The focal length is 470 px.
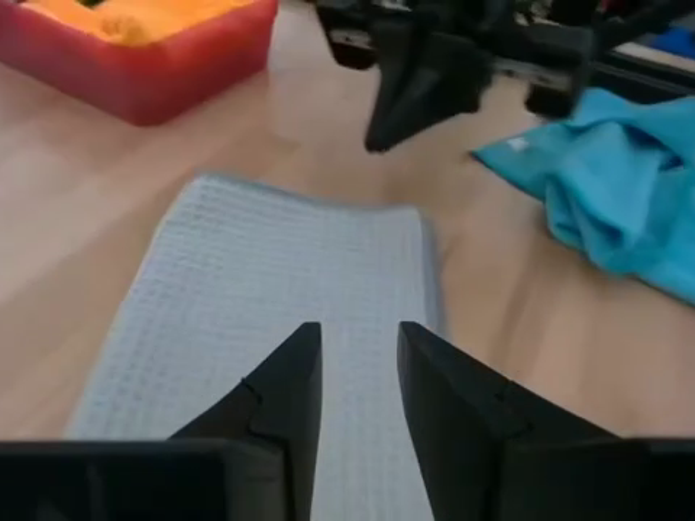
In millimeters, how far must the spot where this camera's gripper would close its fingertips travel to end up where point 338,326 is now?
148

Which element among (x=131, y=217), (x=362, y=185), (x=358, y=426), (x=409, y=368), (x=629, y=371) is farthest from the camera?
(x=362, y=185)

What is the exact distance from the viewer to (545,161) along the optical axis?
1.258 feet

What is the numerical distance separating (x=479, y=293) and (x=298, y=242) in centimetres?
11.5

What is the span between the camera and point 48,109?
0.366 m

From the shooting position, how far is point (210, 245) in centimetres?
28.4

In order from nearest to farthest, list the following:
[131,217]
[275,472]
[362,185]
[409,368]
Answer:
[275,472] → [409,368] → [131,217] → [362,185]

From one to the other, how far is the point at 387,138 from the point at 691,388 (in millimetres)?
217

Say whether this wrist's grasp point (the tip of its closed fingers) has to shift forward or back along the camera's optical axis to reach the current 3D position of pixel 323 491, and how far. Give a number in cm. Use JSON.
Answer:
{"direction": "forward", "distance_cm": 8.6}

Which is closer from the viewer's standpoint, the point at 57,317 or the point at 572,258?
the point at 57,317

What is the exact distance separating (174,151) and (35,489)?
347 millimetres

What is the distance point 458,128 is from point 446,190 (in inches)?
3.78

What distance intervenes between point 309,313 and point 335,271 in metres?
0.036

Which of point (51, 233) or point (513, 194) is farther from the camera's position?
point (513, 194)

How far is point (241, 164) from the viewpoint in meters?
0.347

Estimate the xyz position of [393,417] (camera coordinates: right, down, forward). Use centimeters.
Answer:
(2.1, 7.5, 22.4)

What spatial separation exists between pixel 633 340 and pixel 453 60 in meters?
0.193

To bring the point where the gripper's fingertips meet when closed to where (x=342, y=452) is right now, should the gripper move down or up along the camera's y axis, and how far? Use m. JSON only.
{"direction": "down", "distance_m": 0.066}

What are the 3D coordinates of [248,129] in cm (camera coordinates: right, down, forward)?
(-8.2, -10.8, 38.1)

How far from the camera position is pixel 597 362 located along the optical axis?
10.37 inches

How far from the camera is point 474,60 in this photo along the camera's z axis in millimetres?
276

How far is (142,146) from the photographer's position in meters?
0.347

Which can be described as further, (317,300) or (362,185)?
(362,185)

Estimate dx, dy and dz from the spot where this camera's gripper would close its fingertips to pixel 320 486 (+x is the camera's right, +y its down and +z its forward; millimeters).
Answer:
(-15, 76, 88)

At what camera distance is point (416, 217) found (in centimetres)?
32.5

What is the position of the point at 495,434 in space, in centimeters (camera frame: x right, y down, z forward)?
(1.9, 2.3, 6.2)

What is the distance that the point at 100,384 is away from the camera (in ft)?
0.702
